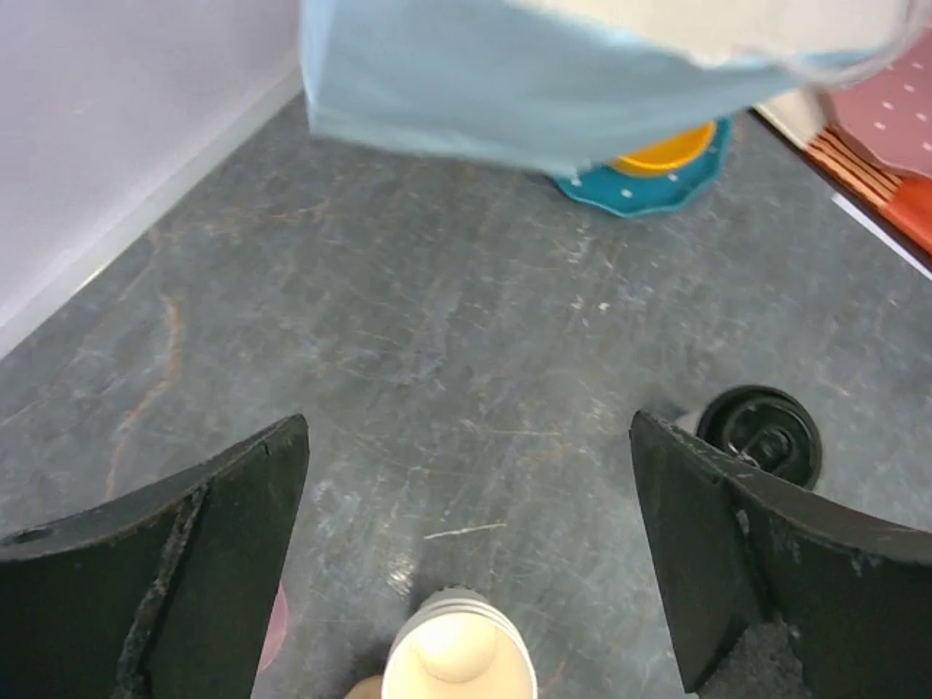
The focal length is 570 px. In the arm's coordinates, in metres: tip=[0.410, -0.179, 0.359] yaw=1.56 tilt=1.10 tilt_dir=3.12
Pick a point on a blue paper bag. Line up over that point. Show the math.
Blue paper bag: at (583, 73)
Where the gripper would land: (468, 462)
Error right in the image ≈ 0.040 m
Error up in the image ≈ 0.120 m
Image right, in the arm's axes = (cos(yaw), sin(yaw)) = (cos(1.56), sin(1.56)) = (0.011, 1.000)
Image up, in the arm's axes = (-sin(yaw), cos(yaw)) = (-1.000, 0.011)
Move = error right · image right + error up · image up = 0.040 · (0.011, 1.000) + 0.120 · (-1.000, 0.011) = (-0.120, 0.041) m
Target = tip + move = (0.410, -0.179) + (-0.120, 0.041) = (0.290, -0.138) m
Distance to move = √((-0.120)² + 0.041²) = 0.127 m
Lined up before moving (within 0.02 m)? 0.127 ≥ 0.02, so no
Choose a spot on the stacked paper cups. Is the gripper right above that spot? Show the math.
Stacked paper cups: at (459, 658)
Where the gripper would land: (468, 462)
Error right in the image ≈ -0.006 m
Error up in the image ≈ -0.116 m
Image right, in the arm's axes = (cos(yaw), sin(yaw)) = (cos(1.56), sin(1.56)) = (0.011, 1.000)
Image up, in the arm's axes = (-sin(yaw), cos(yaw)) = (-1.000, 0.011)
Move = error right · image right + error up · image up = -0.006 · (0.011, 1.000) + (-0.116) · (-1.000, 0.011) = (0.116, -0.007) m
Target = tip + move = (0.410, -0.179) + (0.116, -0.007) = (0.526, -0.186) m
Distance to move = √(0.116² + (-0.007)²) = 0.116 m
Lined up (within 0.02 m)? 0.116 ≥ 0.02, so no
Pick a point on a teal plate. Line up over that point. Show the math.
Teal plate: at (641, 187)
Where the gripper would land: (468, 462)
Error right in the image ≈ 0.163 m
Error up in the image ≈ 0.251 m
Image right, in the arm's axes = (cos(yaw), sin(yaw)) = (cos(1.56), sin(1.56)) = (0.011, 1.000)
Image up, in the arm's axes = (-sin(yaw), cos(yaw)) = (-1.000, 0.011)
Move = error right · image right + error up · image up = 0.163 · (0.011, 1.000) + 0.251 · (-1.000, 0.011) = (-0.249, 0.166) m
Target = tip + move = (0.410, -0.179) + (-0.249, 0.166) = (0.161, -0.013) m
Distance to move = √((-0.249)² + 0.166²) = 0.299 m
Lined up before moving (within 0.02 m)? 0.299 ≥ 0.02, so no
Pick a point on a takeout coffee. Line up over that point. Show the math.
Takeout coffee: at (757, 434)
Where the gripper would land: (468, 462)
Error right in the image ≈ 0.194 m
Error up in the image ≈ 0.013 m
Image right, in the arm's axes = (cos(yaw), sin(yaw)) = (cos(1.56), sin(1.56)) = (0.011, 1.000)
Image up, in the arm's axes = (-sin(yaw), cos(yaw)) = (-1.000, 0.011)
Move = error right · image right + error up · image up = 0.194 · (0.011, 1.000) + 0.013 · (-1.000, 0.011) = (-0.011, 0.194) m
Target = tip + move = (0.410, -0.179) + (-0.011, 0.194) = (0.399, 0.015) m
Distance to move = √((-0.011)² + 0.194²) = 0.194 m
Lined up before moving (within 0.02 m)? 0.194 ≥ 0.02, so no
